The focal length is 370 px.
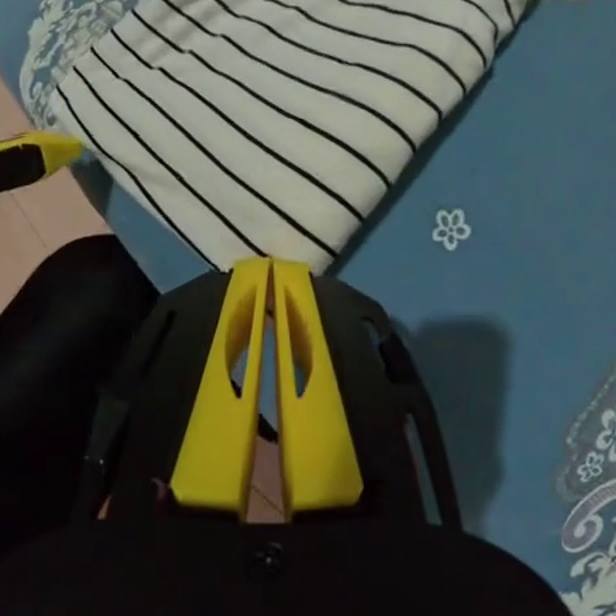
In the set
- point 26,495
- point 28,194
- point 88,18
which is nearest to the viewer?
point 26,495

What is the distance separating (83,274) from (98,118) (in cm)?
17.5

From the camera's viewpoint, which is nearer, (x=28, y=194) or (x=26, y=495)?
(x=26, y=495)

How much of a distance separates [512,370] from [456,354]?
0.051m

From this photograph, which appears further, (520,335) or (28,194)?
(28,194)

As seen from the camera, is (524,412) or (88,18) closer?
(524,412)

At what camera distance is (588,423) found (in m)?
0.273

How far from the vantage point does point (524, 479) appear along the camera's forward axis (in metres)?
0.288

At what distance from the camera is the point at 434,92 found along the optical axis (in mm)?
253

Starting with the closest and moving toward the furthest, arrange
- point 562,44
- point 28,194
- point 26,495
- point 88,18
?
point 562,44, point 26,495, point 88,18, point 28,194

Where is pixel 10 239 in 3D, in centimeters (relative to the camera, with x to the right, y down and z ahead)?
(-157.3, -34.3, 156.2)

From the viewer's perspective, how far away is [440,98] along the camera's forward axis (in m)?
0.254

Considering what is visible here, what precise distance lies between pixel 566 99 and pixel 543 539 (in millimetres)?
400

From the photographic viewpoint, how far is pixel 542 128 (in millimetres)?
269

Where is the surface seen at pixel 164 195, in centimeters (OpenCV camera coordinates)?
(-12.8, -10.1, 31.0)

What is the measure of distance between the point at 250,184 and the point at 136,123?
14.1 cm

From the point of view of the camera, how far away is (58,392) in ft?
1.133

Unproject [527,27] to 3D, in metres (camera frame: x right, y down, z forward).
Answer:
(0.218, -0.257, 0.262)

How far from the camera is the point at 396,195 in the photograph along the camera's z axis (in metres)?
0.306

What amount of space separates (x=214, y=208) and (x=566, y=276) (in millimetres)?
303

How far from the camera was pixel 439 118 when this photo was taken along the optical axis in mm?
262

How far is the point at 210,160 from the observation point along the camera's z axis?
296 mm

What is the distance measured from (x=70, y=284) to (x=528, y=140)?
485 mm
